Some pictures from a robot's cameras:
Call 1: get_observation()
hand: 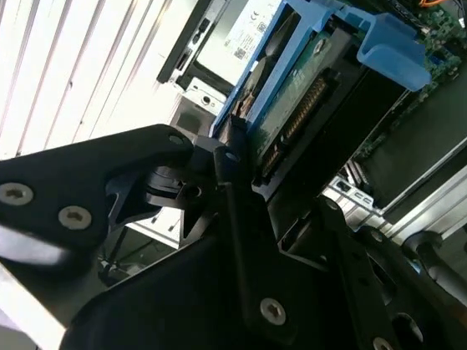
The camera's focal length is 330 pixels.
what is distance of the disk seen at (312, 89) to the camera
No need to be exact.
0.11 meters

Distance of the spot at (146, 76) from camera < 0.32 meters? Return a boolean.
false

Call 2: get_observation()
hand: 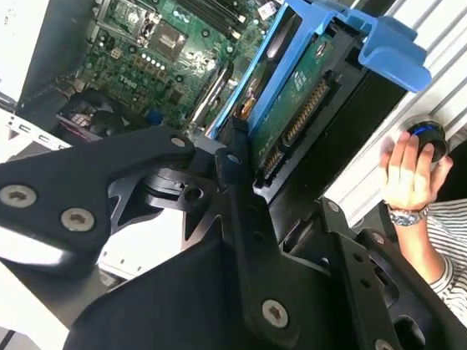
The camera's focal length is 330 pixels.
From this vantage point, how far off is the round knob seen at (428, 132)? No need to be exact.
0.48 meters

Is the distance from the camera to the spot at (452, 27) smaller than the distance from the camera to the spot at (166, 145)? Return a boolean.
false

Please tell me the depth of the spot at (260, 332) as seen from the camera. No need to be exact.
0.06 meters

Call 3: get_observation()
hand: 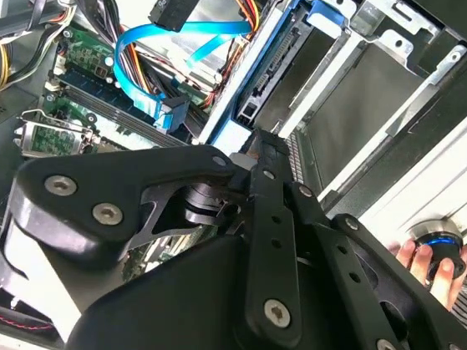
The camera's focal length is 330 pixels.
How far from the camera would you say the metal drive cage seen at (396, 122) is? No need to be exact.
0.17 meters

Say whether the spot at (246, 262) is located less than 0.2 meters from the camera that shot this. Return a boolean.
true

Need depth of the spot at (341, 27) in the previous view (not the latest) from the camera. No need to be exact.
0.11 meters

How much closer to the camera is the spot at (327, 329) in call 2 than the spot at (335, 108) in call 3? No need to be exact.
0.22 meters

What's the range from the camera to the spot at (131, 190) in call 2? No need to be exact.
0.10 meters

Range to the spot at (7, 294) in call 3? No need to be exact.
0.33 meters

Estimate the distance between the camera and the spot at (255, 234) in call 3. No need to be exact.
0.08 meters

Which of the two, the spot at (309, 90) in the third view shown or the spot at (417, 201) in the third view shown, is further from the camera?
the spot at (417, 201) in the third view shown

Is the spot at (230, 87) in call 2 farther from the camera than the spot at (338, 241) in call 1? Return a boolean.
true

